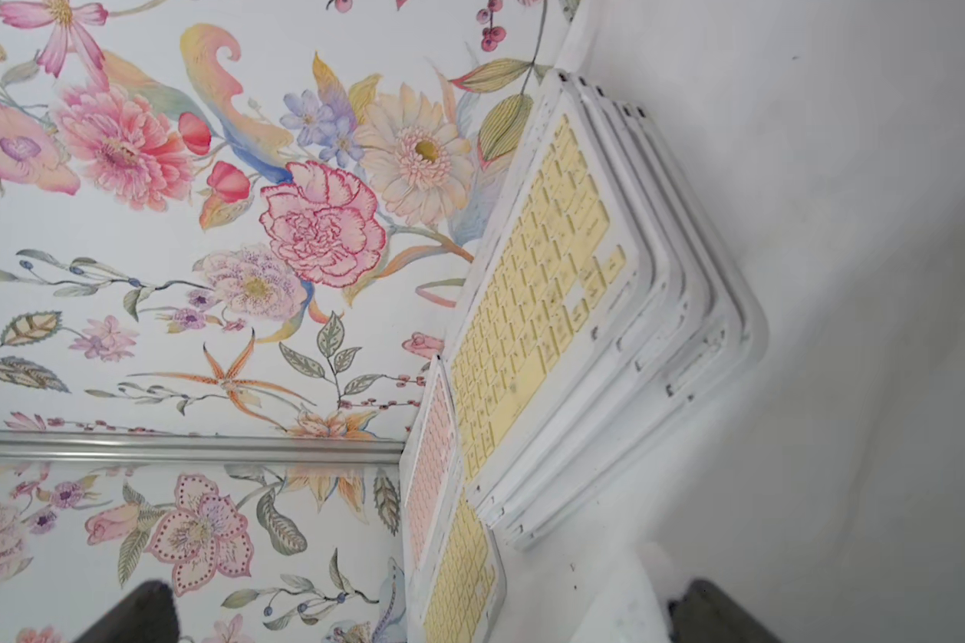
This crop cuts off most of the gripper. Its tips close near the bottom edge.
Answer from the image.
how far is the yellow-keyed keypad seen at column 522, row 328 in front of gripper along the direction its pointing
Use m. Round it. around 0.21 metres
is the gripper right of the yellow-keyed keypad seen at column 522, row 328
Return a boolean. false
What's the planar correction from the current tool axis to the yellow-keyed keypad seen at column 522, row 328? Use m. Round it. right 0.06 metres, down 0.05 metres
